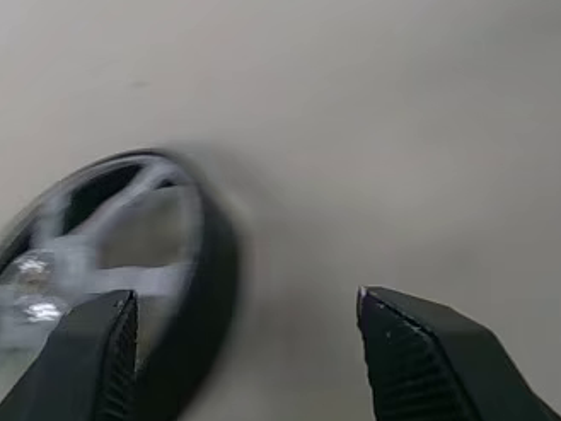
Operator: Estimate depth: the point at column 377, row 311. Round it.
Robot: Approximately 9 centimetres
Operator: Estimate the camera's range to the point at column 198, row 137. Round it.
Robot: Approximately 18 centimetres
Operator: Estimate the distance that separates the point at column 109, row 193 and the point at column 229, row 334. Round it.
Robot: Approximately 5 centimetres
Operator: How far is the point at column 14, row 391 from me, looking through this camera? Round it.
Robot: Approximately 7 centimetres
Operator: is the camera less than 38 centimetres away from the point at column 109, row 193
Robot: Yes
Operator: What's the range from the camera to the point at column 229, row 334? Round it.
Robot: Approximately 14 centimetres
